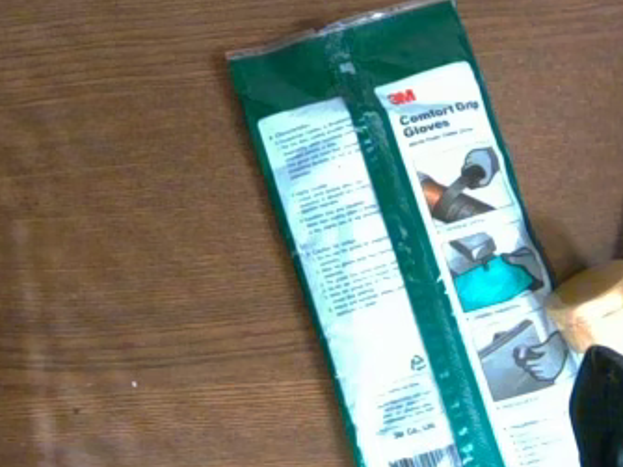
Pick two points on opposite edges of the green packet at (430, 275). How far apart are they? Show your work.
True span ≈ 12.8 cm
Edge pixels: (312, 313), (536, 243)
Span in the image = √((536 − 312)² + (313 − 243)²) = 235 px
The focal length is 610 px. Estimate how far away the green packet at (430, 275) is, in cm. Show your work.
Depth = focal length × true span ÷ span in the image = 610 × 12.8 ÷ 235 = 33.2 cm
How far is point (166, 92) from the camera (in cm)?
37.0
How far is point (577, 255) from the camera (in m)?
0.338
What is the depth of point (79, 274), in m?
0.357
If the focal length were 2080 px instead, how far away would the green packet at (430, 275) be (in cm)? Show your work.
Depth = focal length × true span ÷ span in the image = 2080 × 12.8 ÷ 235 = 113.3 cm
